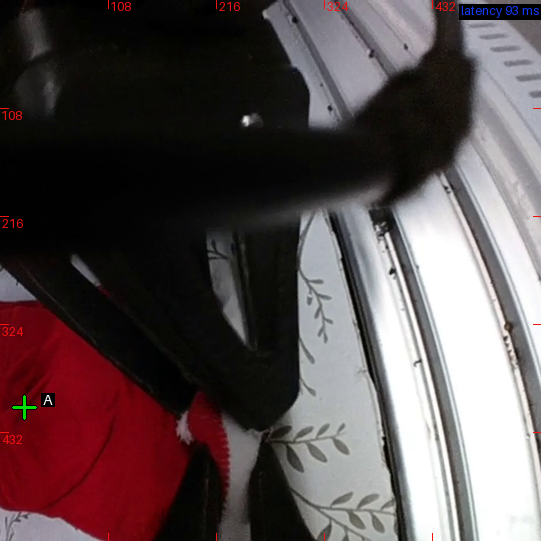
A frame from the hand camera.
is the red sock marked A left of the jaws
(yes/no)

yes

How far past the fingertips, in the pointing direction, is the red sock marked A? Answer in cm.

Approximately 2.4 cm.

